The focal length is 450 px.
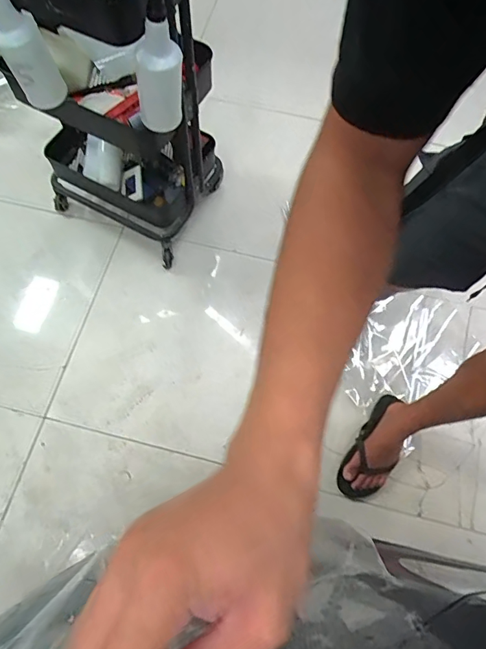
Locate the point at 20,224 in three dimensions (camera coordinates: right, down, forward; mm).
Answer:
(-737, -333, 1467)

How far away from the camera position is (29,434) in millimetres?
1161

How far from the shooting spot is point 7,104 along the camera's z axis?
1540 mm

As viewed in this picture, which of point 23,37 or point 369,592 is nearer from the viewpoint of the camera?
point 369,592

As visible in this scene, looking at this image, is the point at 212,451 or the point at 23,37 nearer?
the point at 23,37

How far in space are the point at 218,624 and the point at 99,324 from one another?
113.8cm

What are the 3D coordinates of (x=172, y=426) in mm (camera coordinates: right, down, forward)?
(-184, 260, 1197)

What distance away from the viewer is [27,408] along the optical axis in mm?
1178

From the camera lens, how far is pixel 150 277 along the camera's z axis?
1.35 m

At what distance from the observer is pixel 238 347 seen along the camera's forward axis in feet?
4.26

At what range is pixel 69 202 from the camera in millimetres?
1396

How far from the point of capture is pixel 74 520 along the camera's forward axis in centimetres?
112.5

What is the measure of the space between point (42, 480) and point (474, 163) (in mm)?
1133

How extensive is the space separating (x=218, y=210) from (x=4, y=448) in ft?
3.06

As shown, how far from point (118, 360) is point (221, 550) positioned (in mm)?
1114

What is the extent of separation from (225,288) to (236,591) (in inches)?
46.36

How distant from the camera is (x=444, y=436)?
3.889 feet

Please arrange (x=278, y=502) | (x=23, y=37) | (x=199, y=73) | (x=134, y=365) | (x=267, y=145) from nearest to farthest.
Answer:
(x=278, y=502), (x=23, y=37), (x=199, y=73), (x=134, y=365), (x=267, y=145)

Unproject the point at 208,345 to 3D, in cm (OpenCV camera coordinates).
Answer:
(-10.1, 5.8, 130.6)

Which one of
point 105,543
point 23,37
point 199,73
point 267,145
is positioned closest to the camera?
point 23,37

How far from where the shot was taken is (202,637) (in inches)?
8.20

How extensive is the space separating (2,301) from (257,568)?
4.938 feet

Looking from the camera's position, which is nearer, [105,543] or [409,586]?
[409,586]
